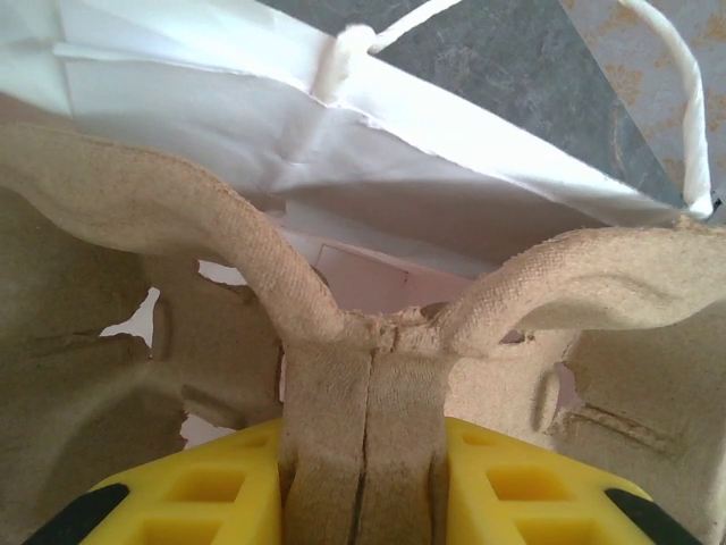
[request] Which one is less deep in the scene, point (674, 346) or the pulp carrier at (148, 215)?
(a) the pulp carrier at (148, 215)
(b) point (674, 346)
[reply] a
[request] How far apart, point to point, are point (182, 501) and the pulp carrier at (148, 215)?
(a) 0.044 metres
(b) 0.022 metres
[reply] a
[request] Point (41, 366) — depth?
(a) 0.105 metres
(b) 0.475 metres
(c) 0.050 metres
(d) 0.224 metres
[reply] a
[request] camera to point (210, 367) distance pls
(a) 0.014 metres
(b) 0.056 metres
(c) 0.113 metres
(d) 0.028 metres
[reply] c
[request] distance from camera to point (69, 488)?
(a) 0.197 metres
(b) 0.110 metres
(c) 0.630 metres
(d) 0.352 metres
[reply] b
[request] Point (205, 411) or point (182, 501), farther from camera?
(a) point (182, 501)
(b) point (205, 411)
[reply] b
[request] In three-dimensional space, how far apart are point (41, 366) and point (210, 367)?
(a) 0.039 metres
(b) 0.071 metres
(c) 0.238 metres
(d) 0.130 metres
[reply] a
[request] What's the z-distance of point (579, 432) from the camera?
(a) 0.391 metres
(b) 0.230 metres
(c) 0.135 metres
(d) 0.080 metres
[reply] c
